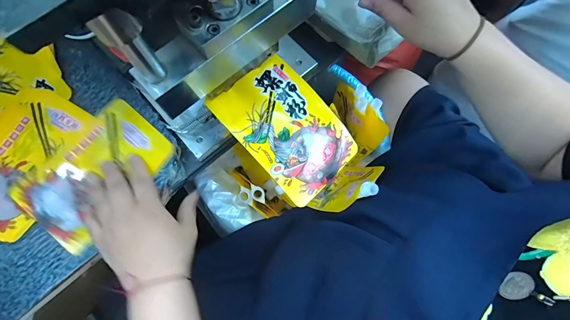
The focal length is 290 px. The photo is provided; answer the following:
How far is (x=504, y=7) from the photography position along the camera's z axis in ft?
2.461

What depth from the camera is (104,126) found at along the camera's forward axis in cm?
39.5

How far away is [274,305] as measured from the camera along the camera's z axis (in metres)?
0.460

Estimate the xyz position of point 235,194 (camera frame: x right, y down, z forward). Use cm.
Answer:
(-9.0, 6.3, 53.6)

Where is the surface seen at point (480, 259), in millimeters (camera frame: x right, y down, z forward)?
(170, 87, 256)

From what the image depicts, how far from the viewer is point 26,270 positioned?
0.351 meters

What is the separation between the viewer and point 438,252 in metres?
0.288

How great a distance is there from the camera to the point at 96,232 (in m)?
0.341

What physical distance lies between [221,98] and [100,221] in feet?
0.659

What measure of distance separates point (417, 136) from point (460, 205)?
228 millimetres

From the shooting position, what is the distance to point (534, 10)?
27.44 inches

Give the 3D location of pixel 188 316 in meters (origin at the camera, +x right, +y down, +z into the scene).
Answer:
(-0.100, 0.162, 0.305)

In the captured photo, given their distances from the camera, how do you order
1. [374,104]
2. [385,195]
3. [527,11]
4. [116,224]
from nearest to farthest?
[116,224]
[385,195]
[374,104]
[527,11]

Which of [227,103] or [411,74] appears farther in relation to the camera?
[411,74]

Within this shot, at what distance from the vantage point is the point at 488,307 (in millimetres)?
224

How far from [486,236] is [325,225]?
216 millimetres

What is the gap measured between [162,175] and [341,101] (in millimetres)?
388

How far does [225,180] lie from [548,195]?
45.9 cm

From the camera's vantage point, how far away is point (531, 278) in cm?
22.1

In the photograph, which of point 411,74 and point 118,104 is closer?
point 118,104

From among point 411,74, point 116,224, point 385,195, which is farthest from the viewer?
point 411,74

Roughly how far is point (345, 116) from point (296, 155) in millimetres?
287

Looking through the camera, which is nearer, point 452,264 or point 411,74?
point 452,264
